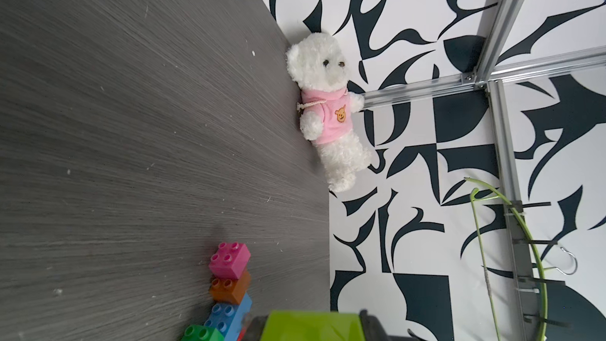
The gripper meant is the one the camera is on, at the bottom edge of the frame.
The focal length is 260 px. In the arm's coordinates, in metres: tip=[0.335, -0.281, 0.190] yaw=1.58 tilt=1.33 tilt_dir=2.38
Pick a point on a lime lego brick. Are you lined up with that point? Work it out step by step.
Lime lego brick: pixel (312, 340)
Going straight down, the gripper lands at: (30, 311)
Error right in the image: about -0.018 m (as if seen from straight overhead; perspective puts the point's pixel right of the landing spot)
Error up in the image: about 0.001 m
Image right, in the arm's axes = (cos(yaw), sin(yaw)) = (cos(1.58), sin(1.58)) = (-0.009, 1.000)
Image up, in the arm's axes = (-sin(yaw), cos(yaw)) = (-1.000, -0.009)
Move = error right * image right + error up * image up = -0.018 * (-0.009, 1.000) + 0.001 * (-1.000, -0.009) = (-0.001, -0.018) m
Target = tip + move = (0.335, -0.281) + (-0.001, -0.018) = (0.334, -0.299) m
Distance to move = sqrt((-0.001)^2 + (-0.018)^2) = 0.018 m
Lined up (within 0.02 m)? 0.018 < 0.02, so yes
